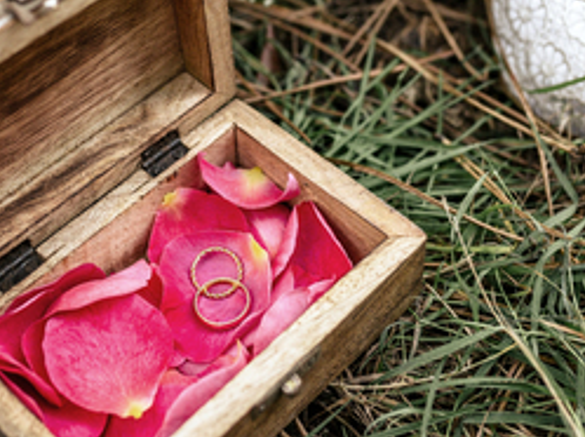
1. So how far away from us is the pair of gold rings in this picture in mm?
375 mm
